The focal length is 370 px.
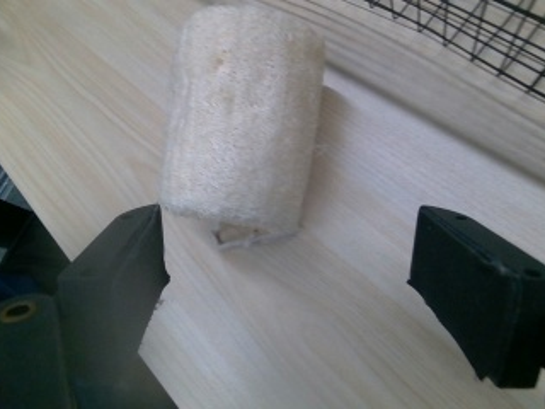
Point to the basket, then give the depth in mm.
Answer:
[527,41], 154 mm

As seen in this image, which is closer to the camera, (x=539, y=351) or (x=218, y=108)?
(x=539, y=351)

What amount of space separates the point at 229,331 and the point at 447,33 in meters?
0.169

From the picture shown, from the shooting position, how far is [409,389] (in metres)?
0.149

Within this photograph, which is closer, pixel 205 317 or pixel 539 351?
pixel 539 351

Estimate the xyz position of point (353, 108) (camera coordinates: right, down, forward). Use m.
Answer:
(0.038, -0.045, 0.175)

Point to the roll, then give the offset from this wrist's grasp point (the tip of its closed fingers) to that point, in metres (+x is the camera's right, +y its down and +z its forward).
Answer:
(242, 120), offset (-0.014, -0.036, 0.019)

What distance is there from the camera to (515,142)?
0.493 feet

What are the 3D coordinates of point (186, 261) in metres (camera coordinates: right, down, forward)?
(-0.045, 0.030, 0.193)

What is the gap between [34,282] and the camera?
0.299 meters

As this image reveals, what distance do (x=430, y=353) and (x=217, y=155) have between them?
11.3 centimetres

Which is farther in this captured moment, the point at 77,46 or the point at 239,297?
the point at 77,46

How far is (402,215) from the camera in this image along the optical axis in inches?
6.30

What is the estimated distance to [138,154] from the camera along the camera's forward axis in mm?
216

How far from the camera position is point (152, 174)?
21.0 centimetres

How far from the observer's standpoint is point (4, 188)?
1128 mm

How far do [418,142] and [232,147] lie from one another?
0.084 metres

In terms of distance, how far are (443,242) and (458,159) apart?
3.27 inches

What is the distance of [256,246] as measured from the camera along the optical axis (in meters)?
0.181
